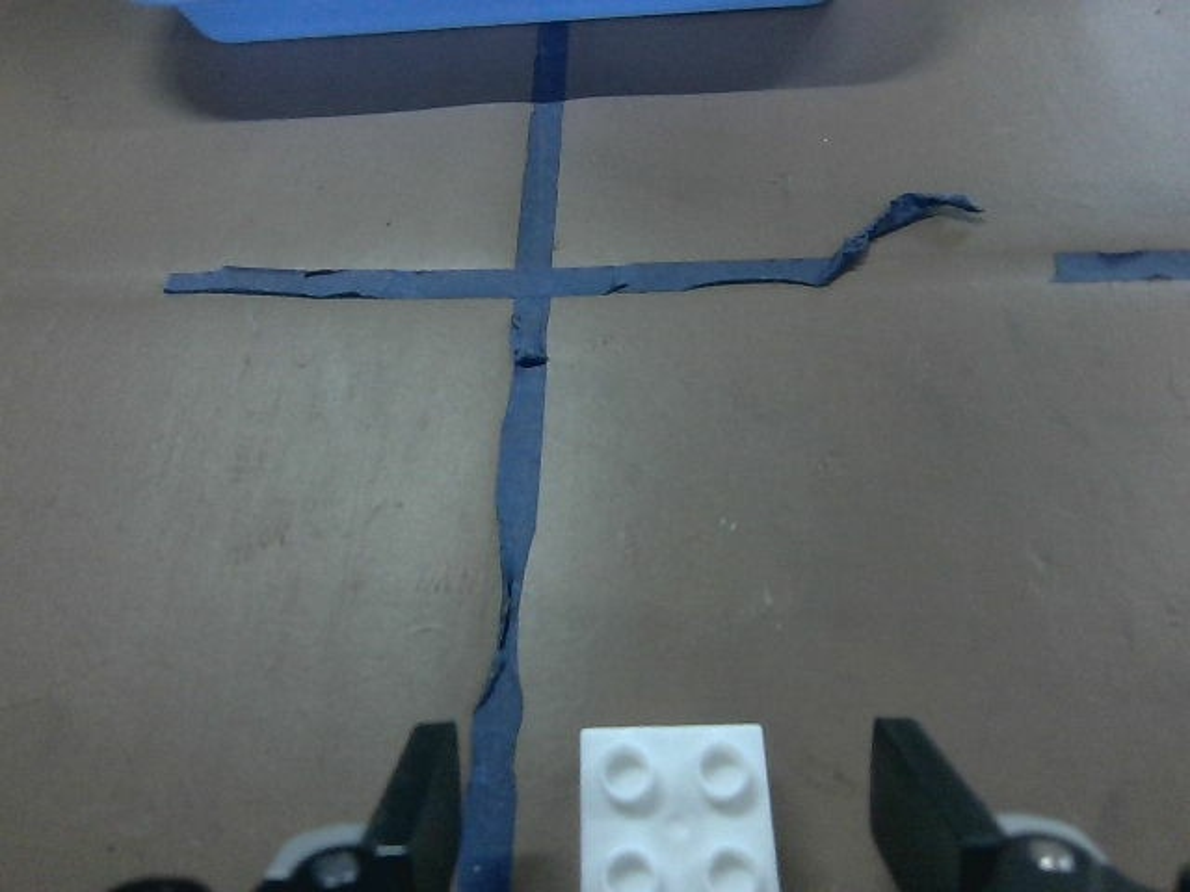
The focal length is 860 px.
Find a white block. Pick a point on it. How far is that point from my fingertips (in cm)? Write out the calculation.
Where the fingertips would meet: pixel (662, 757), depth ≈ 16.0 cm
White block: pixel (675, 798), depth ≈ 14.4 cm
Forward = object depth - fingertip depth = 14.4 - 16.0 = -1.6 cm
Right of the fingertips ≈ 0.1 cm
Down from the fingertips ≈ 0.1 cm
Straight-line distance = sqrt(forward^2 + right^2 + down^2) = sqrt((-1.6)^2 + 0.1^2 + 0.1^2) = 1.6 cm
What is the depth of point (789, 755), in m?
0.166
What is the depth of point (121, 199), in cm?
25.9
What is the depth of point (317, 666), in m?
0.182
